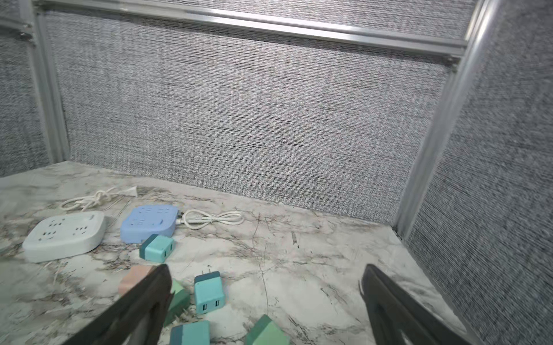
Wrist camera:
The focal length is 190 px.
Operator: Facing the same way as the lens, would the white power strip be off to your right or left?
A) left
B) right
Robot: A
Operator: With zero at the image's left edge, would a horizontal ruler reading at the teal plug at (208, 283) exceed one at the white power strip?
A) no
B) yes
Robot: B
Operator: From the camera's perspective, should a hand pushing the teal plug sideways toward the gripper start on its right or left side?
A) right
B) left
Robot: B
